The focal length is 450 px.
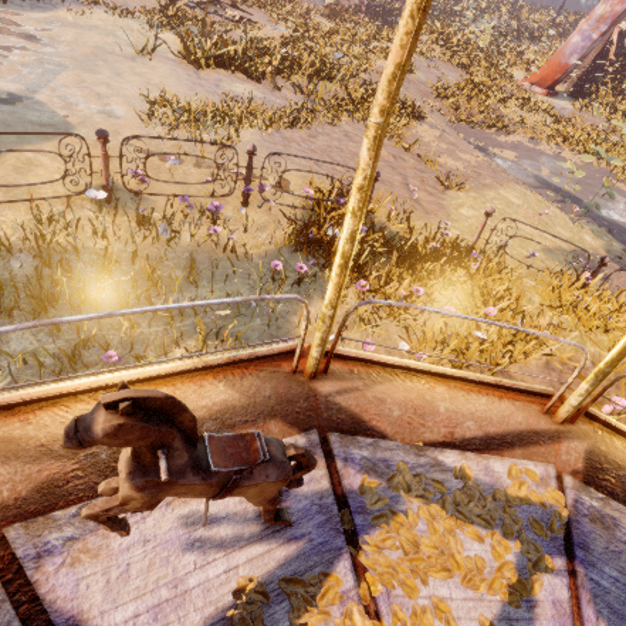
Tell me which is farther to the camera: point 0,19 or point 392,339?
point 0,19

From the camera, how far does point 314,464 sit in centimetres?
207

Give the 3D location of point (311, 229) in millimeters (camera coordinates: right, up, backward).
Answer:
(3, 1232, -7122)

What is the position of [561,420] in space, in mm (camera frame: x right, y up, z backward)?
(1850, -804, -3197)

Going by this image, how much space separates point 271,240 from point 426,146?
7.78 meters

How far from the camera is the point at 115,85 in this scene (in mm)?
10616

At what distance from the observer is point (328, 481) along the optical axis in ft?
8.18

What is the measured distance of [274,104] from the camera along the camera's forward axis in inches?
485

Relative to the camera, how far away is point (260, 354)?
118 inches

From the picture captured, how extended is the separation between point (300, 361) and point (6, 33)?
12938 mm

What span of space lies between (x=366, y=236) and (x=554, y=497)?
17.2ft

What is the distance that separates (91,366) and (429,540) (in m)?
3.84

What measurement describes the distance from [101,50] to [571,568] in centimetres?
1422

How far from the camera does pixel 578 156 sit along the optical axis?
19229 millimetres

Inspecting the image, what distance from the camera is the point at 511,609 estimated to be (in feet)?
7.04

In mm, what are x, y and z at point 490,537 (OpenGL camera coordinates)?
(1036, -1307, -2450)

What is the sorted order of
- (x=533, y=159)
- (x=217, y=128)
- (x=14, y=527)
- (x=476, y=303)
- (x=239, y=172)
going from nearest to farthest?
(x=14, y=527)
(x=476, y=303)
(x=239, y=172)
(x=217, y=128)
(x=533, y=159)

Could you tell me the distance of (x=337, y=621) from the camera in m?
1.94

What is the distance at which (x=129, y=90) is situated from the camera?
10707mm

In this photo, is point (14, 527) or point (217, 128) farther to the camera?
point (217, 128)

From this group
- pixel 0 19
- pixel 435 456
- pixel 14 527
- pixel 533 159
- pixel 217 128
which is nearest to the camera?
pixel 14 527

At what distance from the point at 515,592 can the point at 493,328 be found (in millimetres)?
4499

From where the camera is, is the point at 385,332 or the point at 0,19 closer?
the point at 385,332
